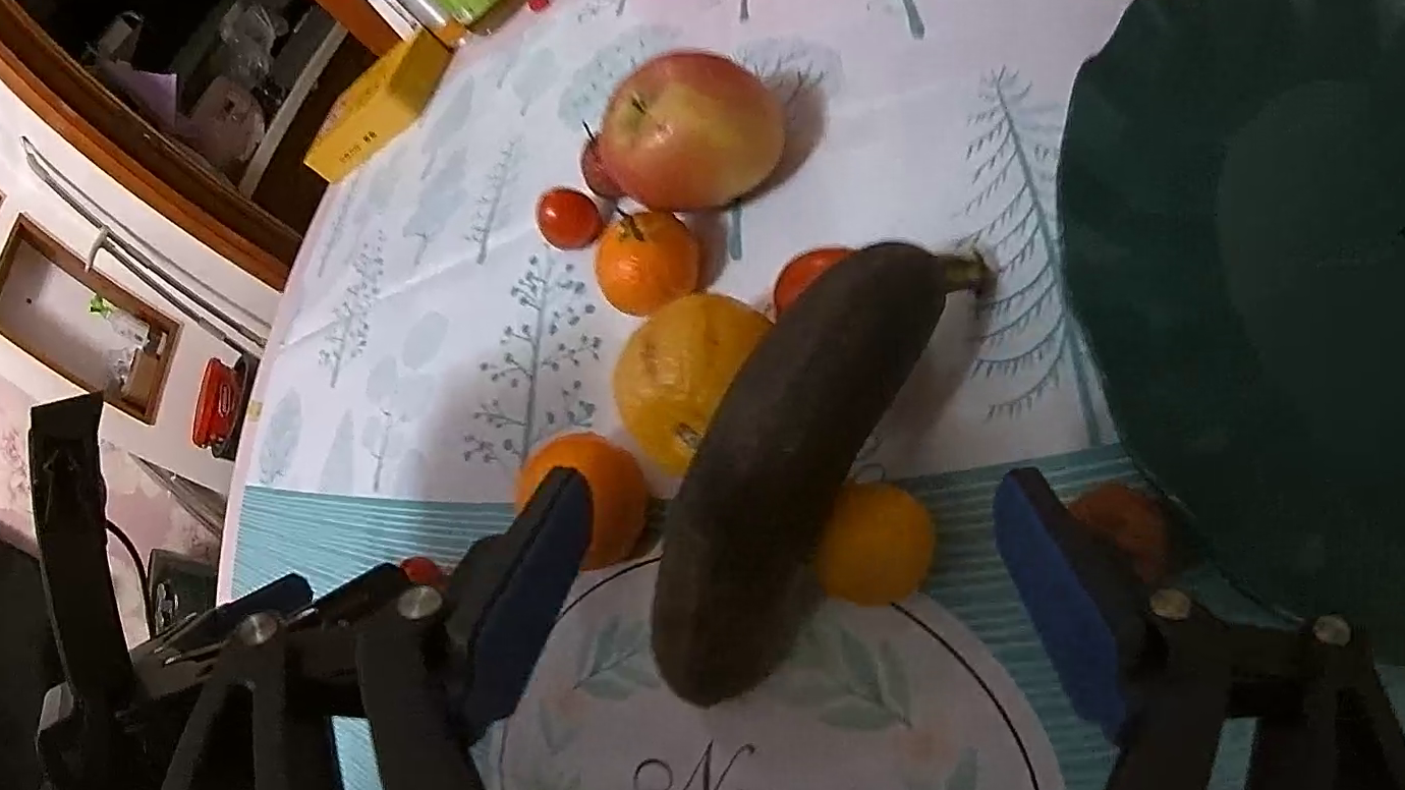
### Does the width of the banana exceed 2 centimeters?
Yes

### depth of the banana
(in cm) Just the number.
13.6

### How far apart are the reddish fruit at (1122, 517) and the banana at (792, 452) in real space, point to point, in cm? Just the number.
7.7

